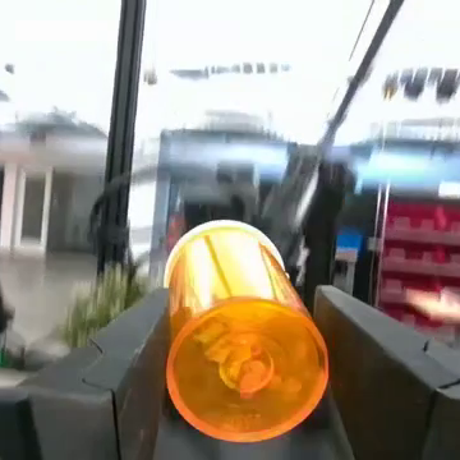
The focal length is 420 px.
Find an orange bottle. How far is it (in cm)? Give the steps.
Position in the image: (245, 371)
Edges: (172, 332), (318, 330)
Size in pixels = √((318 − 172)² + (332 − 330)²) = 146 px
Actual size ≈ 3.3 cm
Distance from the camera = focal length × actual size / size in pixels = 420 × 3.3 / 146 = 9.5 cm
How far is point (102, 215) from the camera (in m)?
0.712
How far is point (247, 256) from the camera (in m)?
0.122
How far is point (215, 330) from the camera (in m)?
0.095
